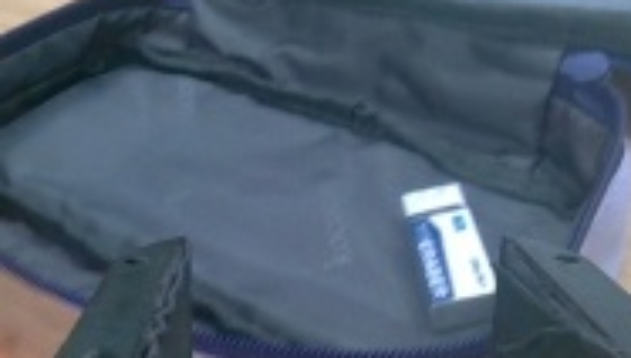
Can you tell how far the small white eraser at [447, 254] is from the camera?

~193 mm.

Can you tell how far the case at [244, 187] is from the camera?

~239 mm.

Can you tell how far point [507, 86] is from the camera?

~231 mm.

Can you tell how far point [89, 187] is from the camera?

~239 mm.

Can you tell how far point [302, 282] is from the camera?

~204 mm.

